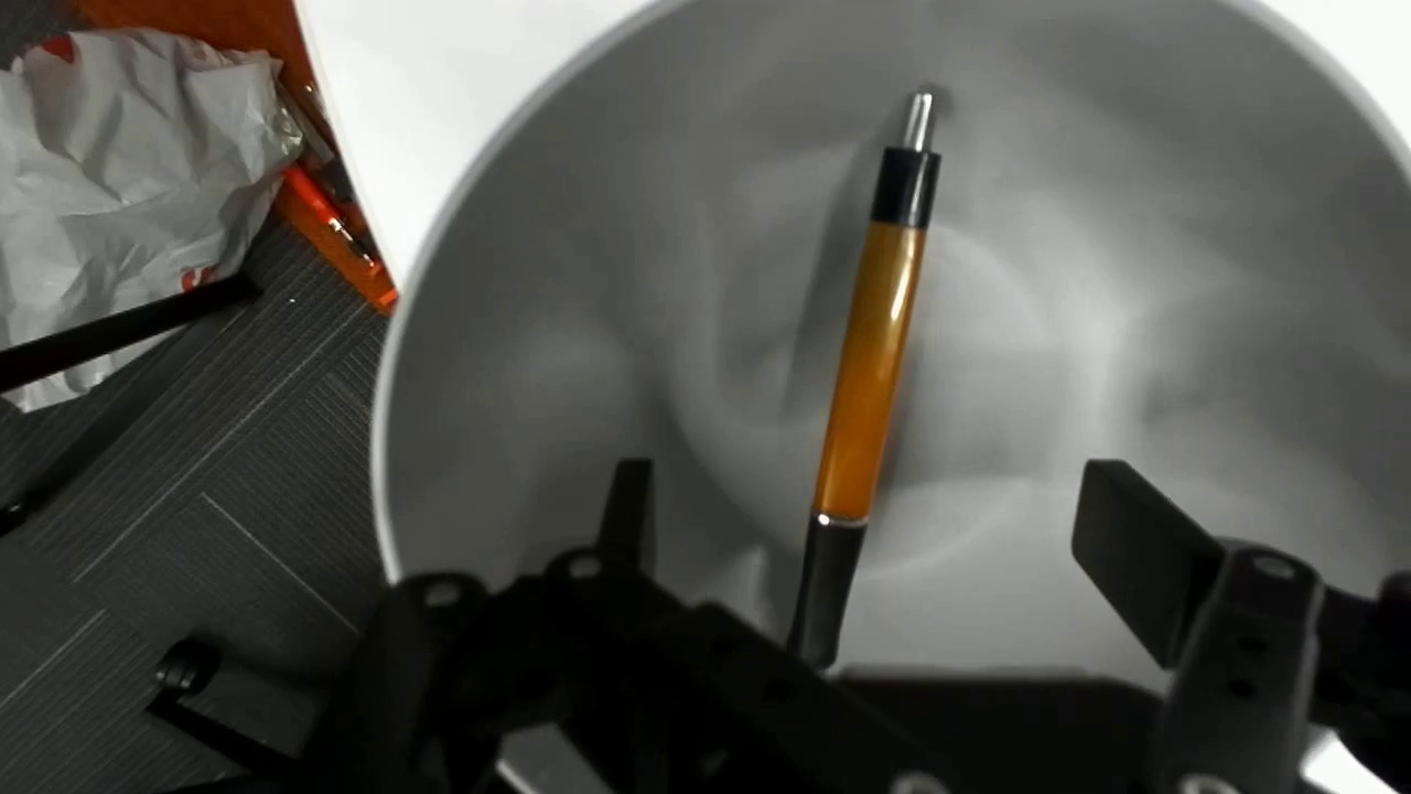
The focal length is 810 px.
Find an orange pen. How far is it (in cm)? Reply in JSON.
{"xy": [871, 364], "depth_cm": 16.7}
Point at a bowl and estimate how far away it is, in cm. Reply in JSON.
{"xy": [529, 331], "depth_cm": 14.5}
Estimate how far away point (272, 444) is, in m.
1.017
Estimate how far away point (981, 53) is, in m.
0.140
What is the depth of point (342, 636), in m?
1.096
